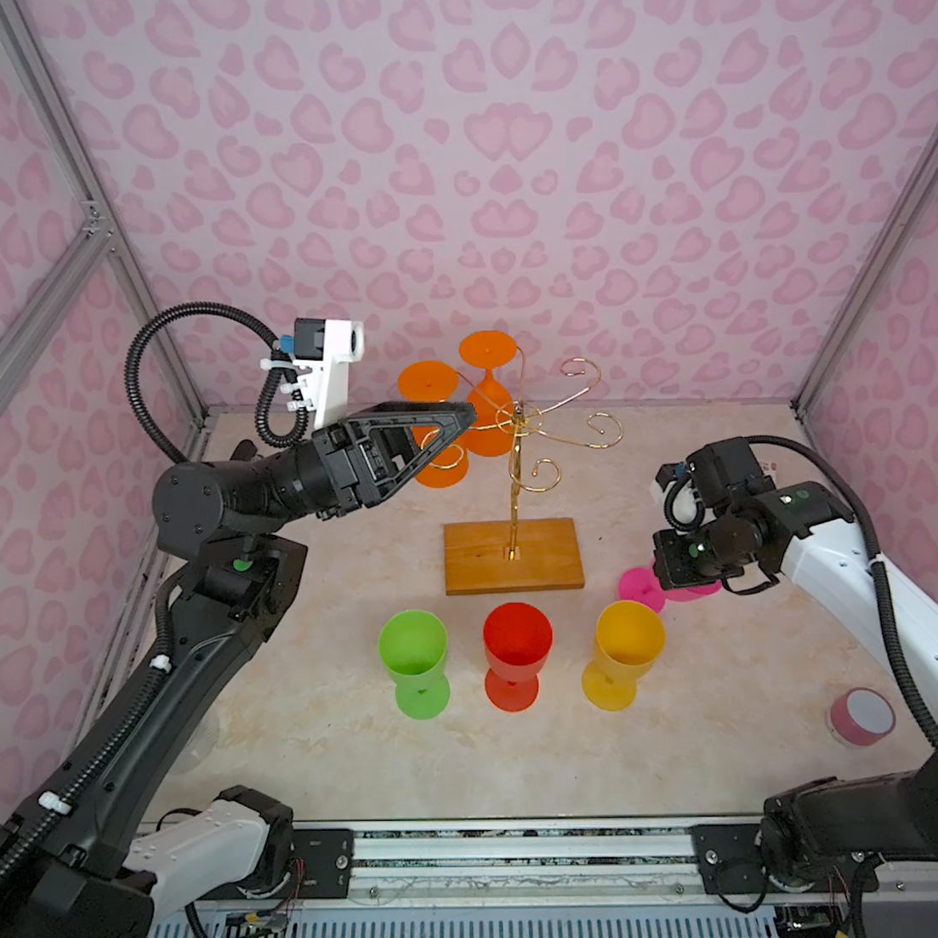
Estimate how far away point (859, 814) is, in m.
0.562
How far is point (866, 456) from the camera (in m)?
1.098
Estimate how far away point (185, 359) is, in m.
1.167
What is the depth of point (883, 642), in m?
0.456
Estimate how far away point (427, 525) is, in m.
1.059
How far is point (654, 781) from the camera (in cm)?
81.2
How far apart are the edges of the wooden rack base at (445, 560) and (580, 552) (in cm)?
21.5
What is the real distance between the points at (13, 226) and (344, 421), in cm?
64.8
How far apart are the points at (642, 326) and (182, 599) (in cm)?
90.6
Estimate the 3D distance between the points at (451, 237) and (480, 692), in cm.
68.5
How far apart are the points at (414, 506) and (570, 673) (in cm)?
37.0
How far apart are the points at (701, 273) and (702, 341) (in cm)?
14.3
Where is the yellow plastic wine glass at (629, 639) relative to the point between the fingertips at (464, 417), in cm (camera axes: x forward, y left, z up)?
32.6, -20.8, -26.1
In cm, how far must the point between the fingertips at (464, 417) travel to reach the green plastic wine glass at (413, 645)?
43.1
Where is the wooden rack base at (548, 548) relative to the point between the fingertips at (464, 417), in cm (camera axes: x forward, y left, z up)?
52.1, -13.0, -17.2
